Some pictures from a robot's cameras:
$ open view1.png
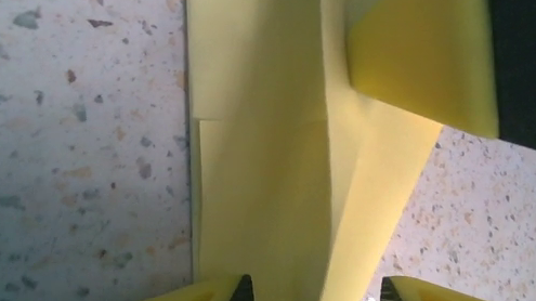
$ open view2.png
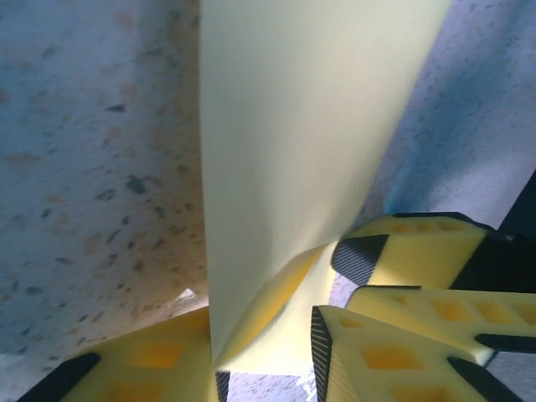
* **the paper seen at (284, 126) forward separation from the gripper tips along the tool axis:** 1.5 cm.
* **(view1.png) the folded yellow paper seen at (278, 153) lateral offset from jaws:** Left 1.0 cm.
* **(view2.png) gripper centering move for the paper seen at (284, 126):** Right 0.3 cm, then up 5.2 cm.
